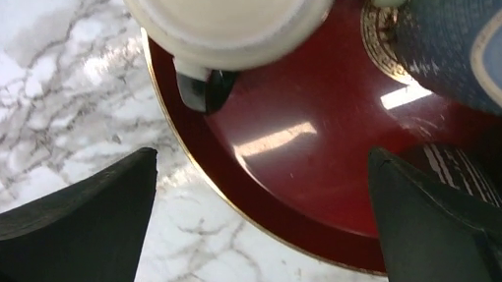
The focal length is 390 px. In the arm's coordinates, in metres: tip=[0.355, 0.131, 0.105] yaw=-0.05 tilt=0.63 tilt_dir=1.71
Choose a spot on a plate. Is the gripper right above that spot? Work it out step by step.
Plate: pixel (283, 149)
Going straight down, the gripper lands at: (285, 103)
Offset right in the image ≈ 0.000 m
Offset up in the image ≈ -0.030 m
Image right, in the arm's axes = (cos(yaw), sin(yaw)) = (cos(-0.05), sin(-0.05)) = (0.999, -0.050)
Image up, in the arm's axes = (-sin(yaw), cos(yaw)) = (0.050, 0.999)
Move = offset right * image right + offset up * image up = 0.000 * (0.999, -0.050) + (-0.030) * (0.050, 0.999) = (-0.002, -0.030) m
Target = tip + move = (0.355, 0.131) + (-0.002, -0.030) = (0.353, 0.101) m
Distance to move = sqrt((-0.002)^2 + (-0.030)^2) = 0.030 m
Lined up (within 0.02 m)? 0.030 >= 0.02, so no
